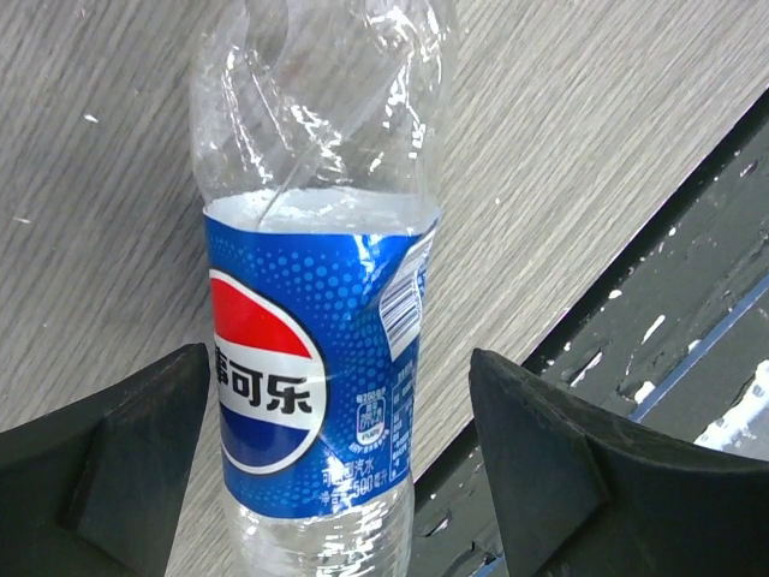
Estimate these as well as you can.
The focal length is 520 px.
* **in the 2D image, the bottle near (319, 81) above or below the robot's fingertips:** above
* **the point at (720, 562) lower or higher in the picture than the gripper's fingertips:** lower
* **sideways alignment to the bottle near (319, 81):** 0.3 cm to the left
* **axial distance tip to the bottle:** 4.0 cm
